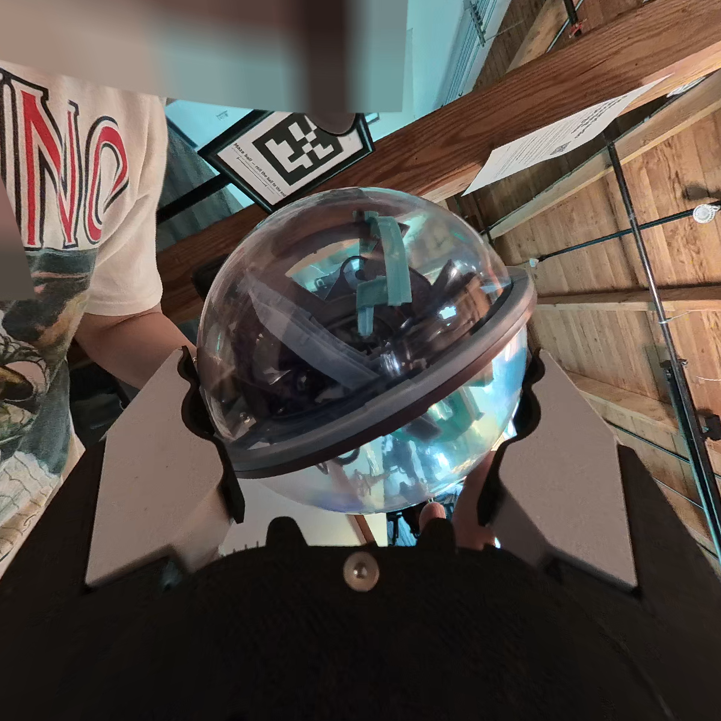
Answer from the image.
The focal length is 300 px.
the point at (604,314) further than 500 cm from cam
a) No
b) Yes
a
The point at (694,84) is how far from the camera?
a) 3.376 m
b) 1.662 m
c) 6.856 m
b
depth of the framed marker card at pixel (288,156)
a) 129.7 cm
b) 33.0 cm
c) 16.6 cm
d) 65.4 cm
d
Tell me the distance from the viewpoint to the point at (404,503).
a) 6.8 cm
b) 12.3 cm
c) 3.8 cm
b
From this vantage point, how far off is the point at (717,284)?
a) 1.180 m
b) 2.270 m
b
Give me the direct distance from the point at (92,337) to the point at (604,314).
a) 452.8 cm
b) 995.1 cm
a
